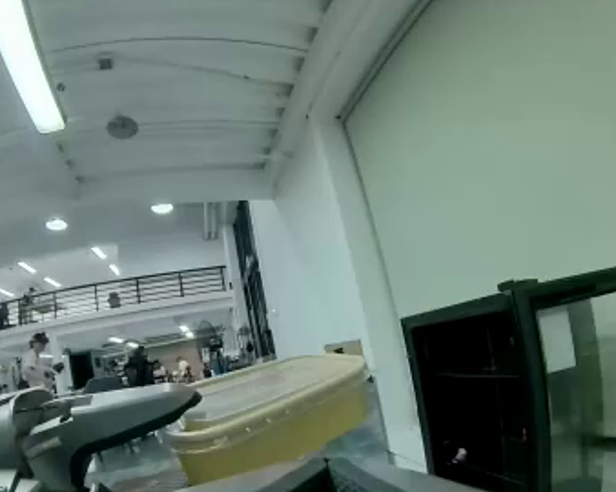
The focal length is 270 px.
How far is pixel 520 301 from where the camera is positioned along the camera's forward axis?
1.193ft

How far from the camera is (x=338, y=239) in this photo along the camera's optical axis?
1801 millimetres

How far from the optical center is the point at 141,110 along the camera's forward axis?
1.945 meters

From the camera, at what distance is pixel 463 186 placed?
115.2 centimetres

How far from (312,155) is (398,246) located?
1003 millimetres

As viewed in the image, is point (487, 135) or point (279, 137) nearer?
point (487, 135)

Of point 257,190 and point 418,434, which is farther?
point 257,190

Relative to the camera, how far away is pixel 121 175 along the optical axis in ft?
8.209

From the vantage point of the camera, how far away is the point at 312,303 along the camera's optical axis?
2.207 metres

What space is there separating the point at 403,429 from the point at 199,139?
2.758m

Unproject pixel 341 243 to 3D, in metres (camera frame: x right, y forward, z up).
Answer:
(0.210, 1.747, 0.021)

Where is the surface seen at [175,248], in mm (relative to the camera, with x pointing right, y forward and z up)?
(-2715, 5527, 35)

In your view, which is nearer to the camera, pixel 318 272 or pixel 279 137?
pixel 318 272

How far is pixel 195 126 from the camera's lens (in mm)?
2274

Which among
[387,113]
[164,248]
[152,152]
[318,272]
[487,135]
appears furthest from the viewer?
[164,248]

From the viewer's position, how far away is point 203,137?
2.409 meters

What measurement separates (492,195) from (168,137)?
2402 millimetres

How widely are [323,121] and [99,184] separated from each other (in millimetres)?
2152

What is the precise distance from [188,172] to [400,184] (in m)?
2.106

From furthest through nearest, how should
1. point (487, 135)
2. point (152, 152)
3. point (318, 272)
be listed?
1. point (152, 152)
2. point (318, 272)
3. point (487, 135)

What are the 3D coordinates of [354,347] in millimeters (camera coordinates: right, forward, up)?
(293, 1624, -626)

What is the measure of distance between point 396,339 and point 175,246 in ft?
17.088

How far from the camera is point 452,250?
120.5 cm
